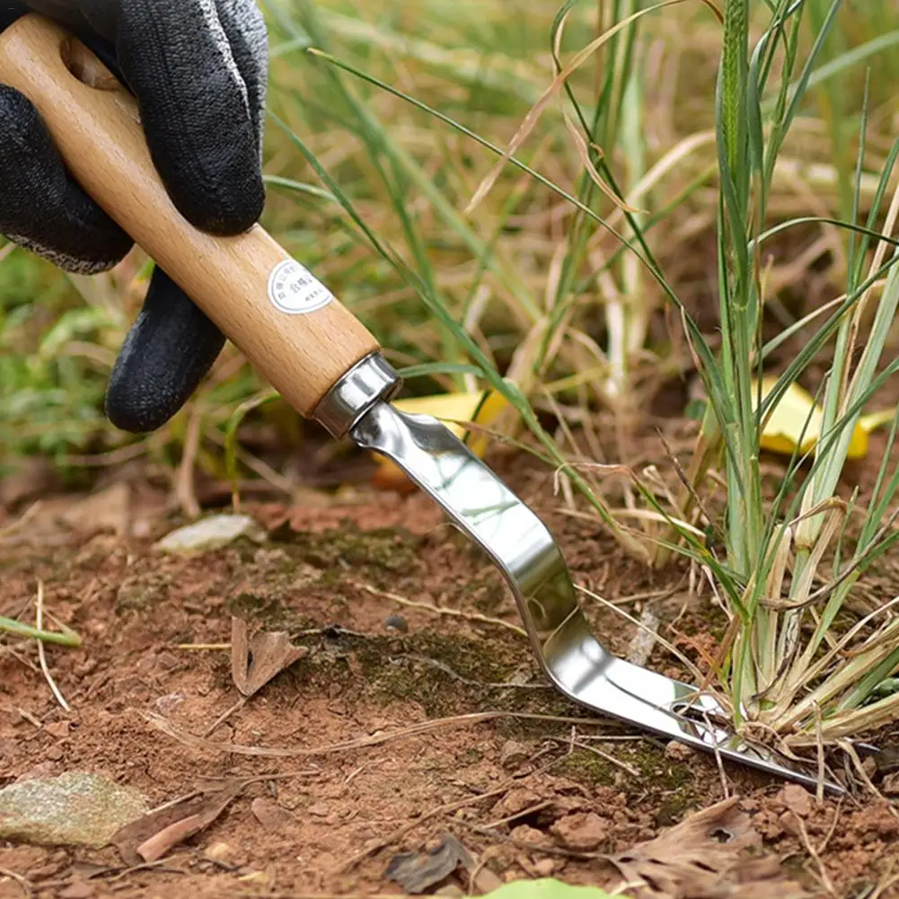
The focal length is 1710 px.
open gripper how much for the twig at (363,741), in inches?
That'd be about 0.1 inches.

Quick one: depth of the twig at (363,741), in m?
It's about 0.452 metres away.

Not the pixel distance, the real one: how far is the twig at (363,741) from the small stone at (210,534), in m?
Straight line: 0.134 metres.

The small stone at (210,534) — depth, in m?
The depth is 0.564 metres.

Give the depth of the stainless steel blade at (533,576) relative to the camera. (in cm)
Around 46.0 centimetres.

